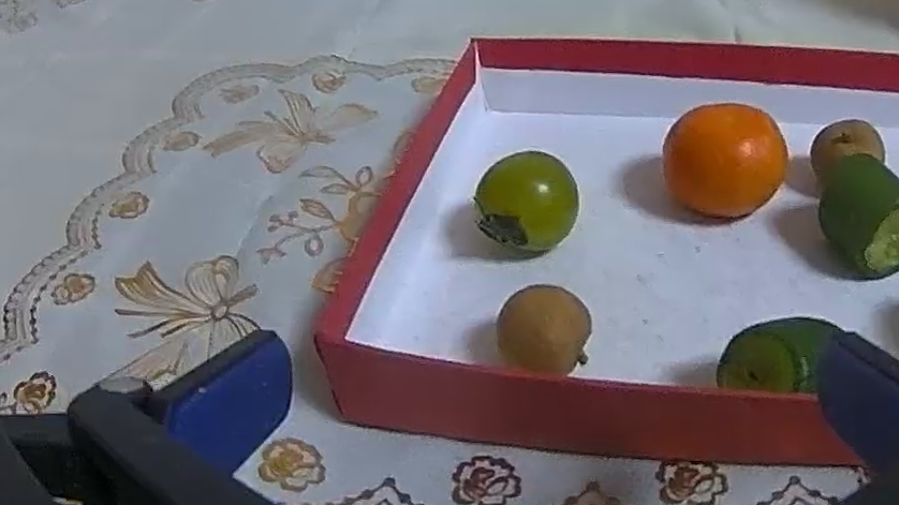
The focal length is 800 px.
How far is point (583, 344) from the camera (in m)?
0.22
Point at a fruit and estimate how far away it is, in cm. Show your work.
Location: (724, 161)
Edge pixels: (662, 162), (789, 162)
Apparent size = 789 - 662 = 127 px
True size ≈ 4.6 cm
Distance from the camera = focal length * true size / apparent size = 800 * 4.6 / 127 = 29.0 cm
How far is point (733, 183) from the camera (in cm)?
27.0
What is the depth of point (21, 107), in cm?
38.3
